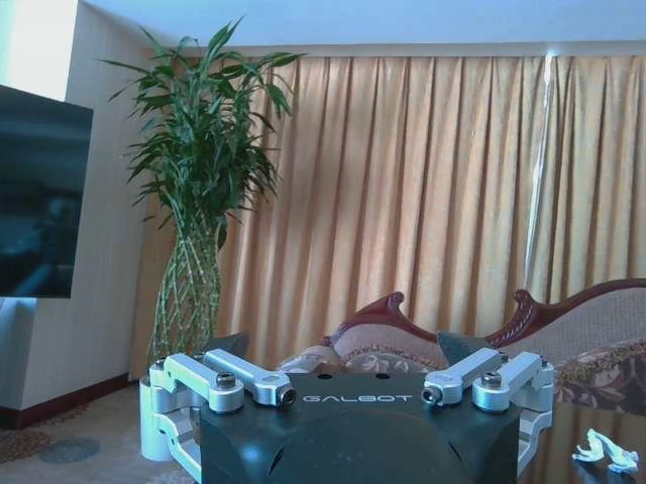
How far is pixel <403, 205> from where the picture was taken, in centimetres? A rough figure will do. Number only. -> 245
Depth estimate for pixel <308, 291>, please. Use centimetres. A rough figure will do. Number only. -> 255
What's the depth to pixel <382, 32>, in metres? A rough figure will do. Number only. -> 2.14
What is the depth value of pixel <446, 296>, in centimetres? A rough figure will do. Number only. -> 236
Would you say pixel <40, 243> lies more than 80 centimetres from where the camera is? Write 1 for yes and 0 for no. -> 1
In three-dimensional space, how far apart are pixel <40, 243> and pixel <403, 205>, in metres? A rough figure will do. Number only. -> 1.92
